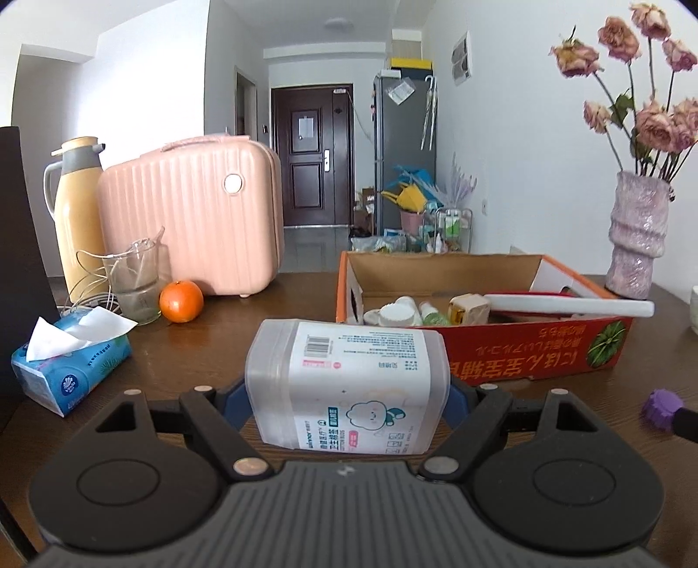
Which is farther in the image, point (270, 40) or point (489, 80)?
point (270, 40)

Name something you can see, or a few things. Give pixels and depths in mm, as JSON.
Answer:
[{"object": "red cardboard box", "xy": [523, 349], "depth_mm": 266}, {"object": "translucent plastic cotton-swab box", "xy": [349, 385], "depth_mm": 114}, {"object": "pink suitcase", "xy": [191, 223], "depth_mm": 429}]

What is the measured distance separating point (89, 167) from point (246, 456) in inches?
25.05

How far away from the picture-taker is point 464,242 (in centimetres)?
199.5

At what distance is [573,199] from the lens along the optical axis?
93.3cm

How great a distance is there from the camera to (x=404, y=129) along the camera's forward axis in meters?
2.71

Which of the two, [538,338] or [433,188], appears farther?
[433,188]

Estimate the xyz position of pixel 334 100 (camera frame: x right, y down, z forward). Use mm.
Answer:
(-186, -2715, 4083)

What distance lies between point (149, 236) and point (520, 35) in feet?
5.46

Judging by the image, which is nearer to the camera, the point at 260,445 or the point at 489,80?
the point at 260,445

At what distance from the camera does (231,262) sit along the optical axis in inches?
17.98

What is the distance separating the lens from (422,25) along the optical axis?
8.464ft

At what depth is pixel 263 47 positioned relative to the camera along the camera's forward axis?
3.46 metres

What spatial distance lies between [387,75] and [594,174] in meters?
2.38

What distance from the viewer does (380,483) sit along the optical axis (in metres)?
0.06

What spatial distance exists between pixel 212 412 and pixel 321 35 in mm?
4524

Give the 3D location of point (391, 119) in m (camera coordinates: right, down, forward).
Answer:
(0.406, -1.560, 2.670)

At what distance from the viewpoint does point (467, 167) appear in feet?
6.60
